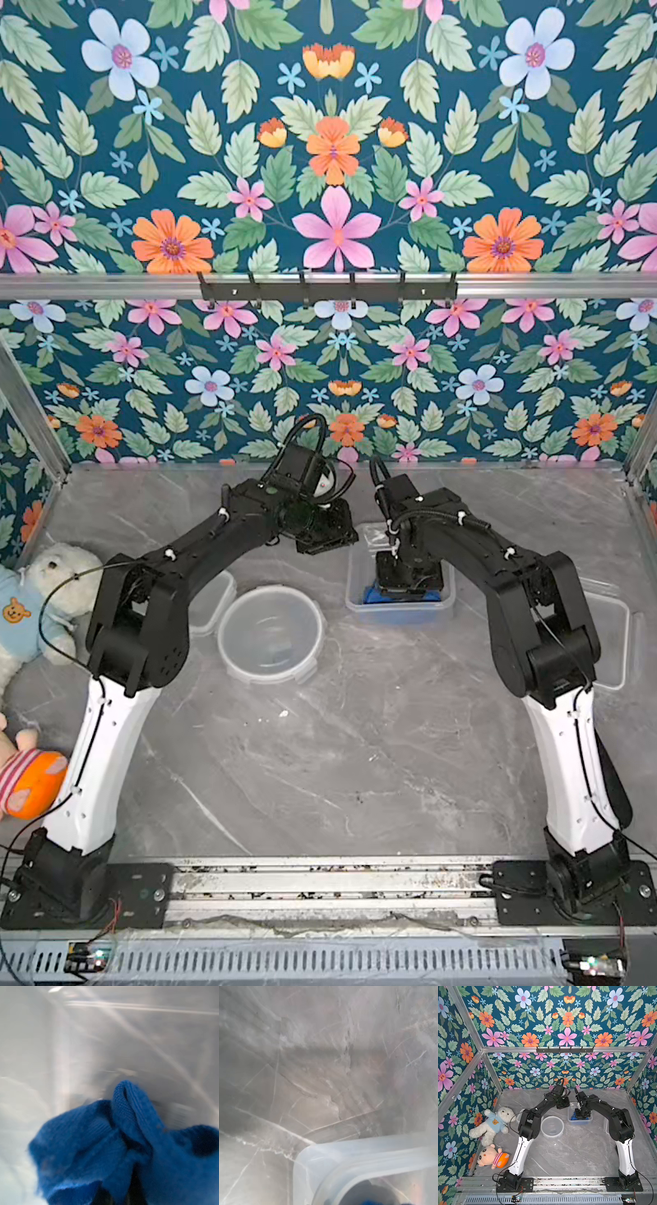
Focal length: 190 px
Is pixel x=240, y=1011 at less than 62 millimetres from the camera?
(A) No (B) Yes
(A) No

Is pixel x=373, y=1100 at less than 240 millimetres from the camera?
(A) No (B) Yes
(B) Yes

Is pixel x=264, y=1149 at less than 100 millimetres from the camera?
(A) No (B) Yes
(A) No

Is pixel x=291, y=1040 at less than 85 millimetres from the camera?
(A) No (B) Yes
(A) No

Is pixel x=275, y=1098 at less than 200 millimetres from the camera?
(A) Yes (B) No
(A) Yes

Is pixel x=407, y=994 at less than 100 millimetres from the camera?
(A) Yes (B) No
(B) No

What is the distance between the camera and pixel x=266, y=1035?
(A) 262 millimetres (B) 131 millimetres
(B) 131 millimetres

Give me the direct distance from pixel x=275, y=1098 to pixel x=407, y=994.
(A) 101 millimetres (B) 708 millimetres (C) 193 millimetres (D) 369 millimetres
(C) 193 millimetres

